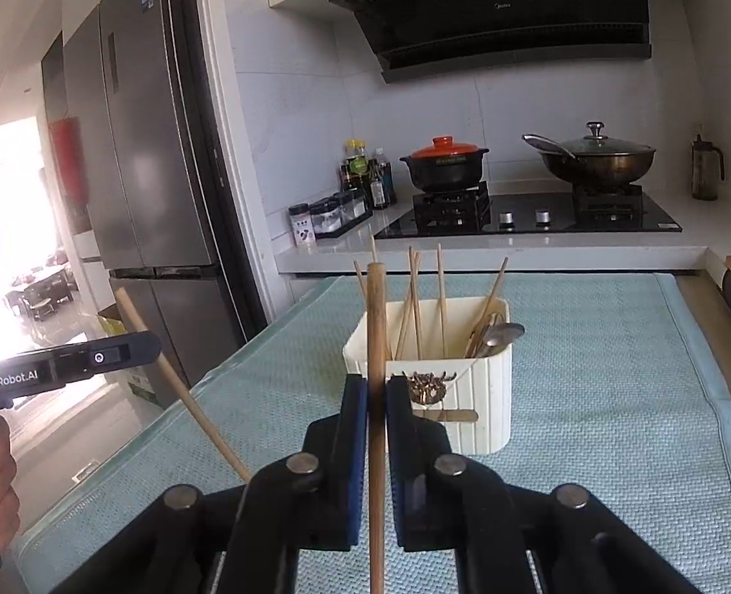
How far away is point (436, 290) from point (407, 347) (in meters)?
0.332

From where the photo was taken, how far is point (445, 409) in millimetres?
365

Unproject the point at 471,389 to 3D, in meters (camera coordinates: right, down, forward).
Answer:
(0.097, 0.085, 0.347)

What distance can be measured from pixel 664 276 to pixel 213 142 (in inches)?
41.81

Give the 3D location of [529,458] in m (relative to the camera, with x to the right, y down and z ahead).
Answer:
(0.170, 0.170, 0.363)

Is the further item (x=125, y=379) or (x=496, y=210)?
(x=125, y=379)

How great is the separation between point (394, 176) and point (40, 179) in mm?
3722

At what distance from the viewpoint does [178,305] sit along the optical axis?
127.1 centimetres

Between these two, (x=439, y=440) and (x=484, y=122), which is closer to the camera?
(x=439, y=440)

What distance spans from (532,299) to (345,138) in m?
0.978

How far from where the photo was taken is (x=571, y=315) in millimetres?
591

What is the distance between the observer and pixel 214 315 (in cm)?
118.4

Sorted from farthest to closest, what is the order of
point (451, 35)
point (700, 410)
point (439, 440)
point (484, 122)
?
point (484, 122)
point (451, 35)
point (700, 410)
point (439, 440)

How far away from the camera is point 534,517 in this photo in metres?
0.064

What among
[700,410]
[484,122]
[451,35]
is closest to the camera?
[700,410]

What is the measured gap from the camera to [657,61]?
0.824 metres

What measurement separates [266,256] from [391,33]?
784mm

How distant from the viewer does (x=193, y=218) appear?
1.054 m

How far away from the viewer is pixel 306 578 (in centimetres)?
28.3

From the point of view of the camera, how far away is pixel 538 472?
339 millimetres

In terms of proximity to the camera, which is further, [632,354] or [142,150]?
[142,150]

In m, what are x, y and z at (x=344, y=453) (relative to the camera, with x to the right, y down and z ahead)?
(-0.005, 0.034, 0.082)

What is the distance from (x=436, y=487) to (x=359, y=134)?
1.478 m
